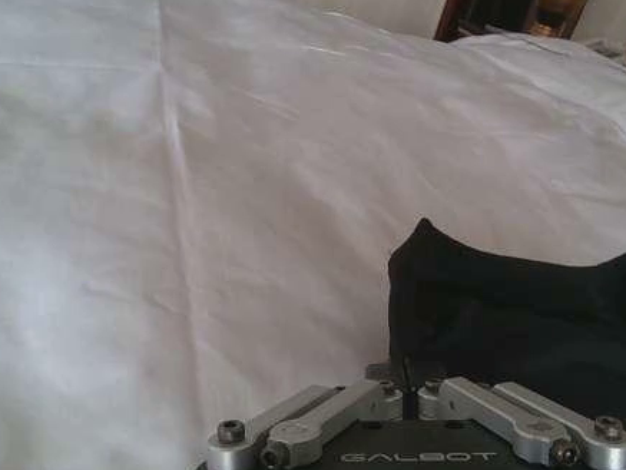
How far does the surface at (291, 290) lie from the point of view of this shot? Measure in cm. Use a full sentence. The surface at (291, 290) has a depth from the camera of 30.3 centimetres.
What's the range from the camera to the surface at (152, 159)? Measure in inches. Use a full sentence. From the viewpoint of this photo, the surface at (152, 159) is 15.5 inches away.
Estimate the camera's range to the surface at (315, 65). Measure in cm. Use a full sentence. From where the picture was taken, the surface at (315, 65) is about 76.1 centimetres away.
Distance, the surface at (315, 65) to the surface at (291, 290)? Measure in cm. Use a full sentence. The 3D distance between the surface at (315, 65) and the surface at (291, 290) comes to 52.5 centimetres.
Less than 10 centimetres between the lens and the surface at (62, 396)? No
